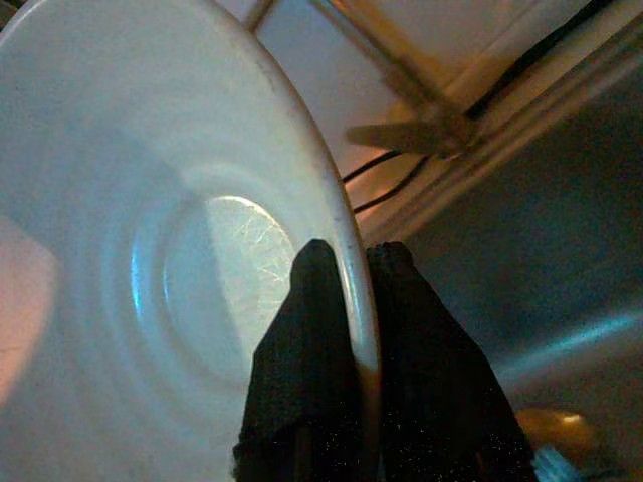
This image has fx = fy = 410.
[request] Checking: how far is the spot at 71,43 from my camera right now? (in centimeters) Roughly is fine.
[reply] 12 centimeters
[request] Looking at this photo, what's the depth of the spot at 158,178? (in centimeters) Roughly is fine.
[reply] 14 centimeters
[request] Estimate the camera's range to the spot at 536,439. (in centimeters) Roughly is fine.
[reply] 31 centimeters
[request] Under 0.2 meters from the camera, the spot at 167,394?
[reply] yes
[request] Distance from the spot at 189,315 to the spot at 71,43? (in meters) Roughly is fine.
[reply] 0.09 meters
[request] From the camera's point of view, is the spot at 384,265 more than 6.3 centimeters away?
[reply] yes
